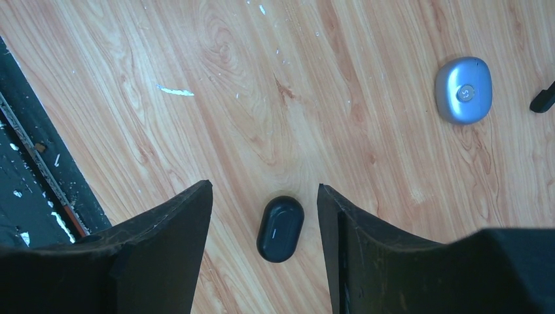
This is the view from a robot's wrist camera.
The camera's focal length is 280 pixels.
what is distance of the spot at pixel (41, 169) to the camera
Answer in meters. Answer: 0.261 m
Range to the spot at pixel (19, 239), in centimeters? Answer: 26.1 cm
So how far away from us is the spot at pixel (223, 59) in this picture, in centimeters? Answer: 25.2 cm
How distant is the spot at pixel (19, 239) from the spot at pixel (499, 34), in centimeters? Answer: 50.2 cm
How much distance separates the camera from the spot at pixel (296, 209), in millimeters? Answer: 266 mm
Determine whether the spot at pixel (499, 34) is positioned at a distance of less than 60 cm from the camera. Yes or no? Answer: yes
